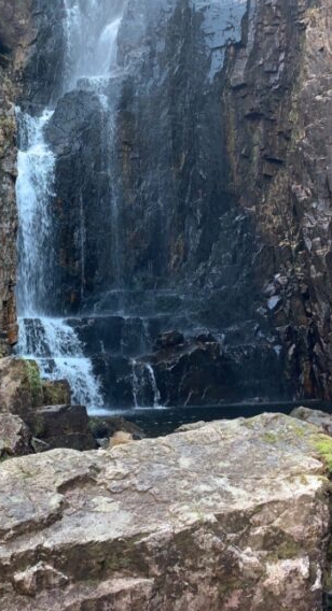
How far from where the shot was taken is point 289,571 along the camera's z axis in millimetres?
4221

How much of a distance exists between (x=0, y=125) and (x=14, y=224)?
2.98 m

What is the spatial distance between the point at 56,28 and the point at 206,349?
16.5 meters

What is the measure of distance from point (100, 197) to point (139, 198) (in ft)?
5.60

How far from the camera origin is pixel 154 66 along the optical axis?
2798cm

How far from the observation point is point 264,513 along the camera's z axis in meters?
4.37

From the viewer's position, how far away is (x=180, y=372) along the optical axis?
22671mm

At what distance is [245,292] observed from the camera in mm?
26658

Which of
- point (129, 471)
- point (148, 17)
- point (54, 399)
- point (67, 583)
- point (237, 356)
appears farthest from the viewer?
point (148, 17)

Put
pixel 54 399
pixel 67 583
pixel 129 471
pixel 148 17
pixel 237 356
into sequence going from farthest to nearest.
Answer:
pixel 148 17 → pixel 237 356 → pixel 54 399 → pixel 129 471 → pixel 67 583

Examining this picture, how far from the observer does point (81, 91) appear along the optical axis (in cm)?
2726

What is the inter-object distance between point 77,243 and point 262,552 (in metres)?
22.4

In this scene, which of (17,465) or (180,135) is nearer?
(17,465)

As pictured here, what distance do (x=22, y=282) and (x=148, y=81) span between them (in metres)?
10.7

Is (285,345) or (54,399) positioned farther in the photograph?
(285,345)

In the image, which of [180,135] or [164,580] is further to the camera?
[180,135]

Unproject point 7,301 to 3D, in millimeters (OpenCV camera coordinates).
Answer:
(-4282, -116, 17958)

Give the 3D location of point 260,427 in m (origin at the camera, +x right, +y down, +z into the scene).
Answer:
(0.76, 0.97, 5.66)

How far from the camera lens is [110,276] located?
87.7 ft

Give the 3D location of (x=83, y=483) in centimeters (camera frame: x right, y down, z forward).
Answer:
(-57, 121, 479)

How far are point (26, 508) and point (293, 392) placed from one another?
21.3 meters

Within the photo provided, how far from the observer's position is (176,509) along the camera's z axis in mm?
4433

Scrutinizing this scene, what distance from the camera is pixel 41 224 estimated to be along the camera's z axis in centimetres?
2458
